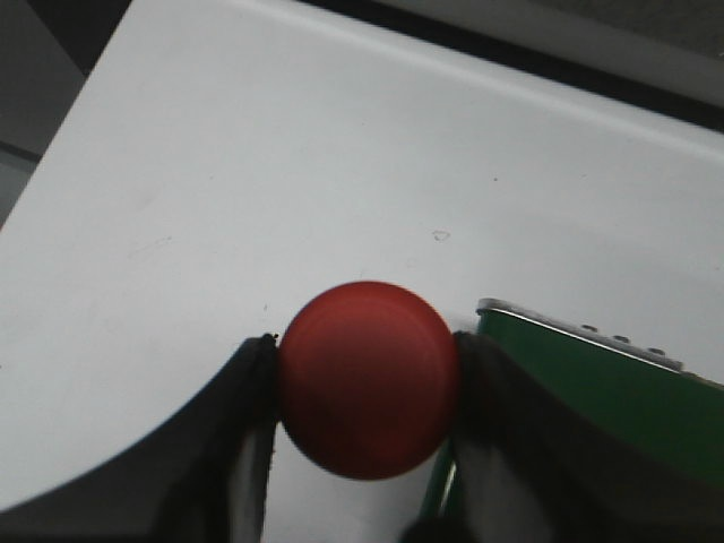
please estimate depth for the red button at column 368, row 375
Answer in metres.
~0.11 m
How far is pixel column 401, row 432 away from pixel column 473, row 102 (metres)?
~0.27 m
does pixel column 332, row 307 sit closer to the lens than pixel column 48, row 286 does
Answer yes or no.
Yes
Would pixel column 437, row 188 be farther from the viewpoint than pixel column 401, row 432? Answer yes or no.
Yes
how far away is pixel column 688, row 209 from the camera in this shot
Answer in metres.
~0.32 m
Please report the distance between the lens and pixel column 75, row 156. Answer in metres.
~0.32 m
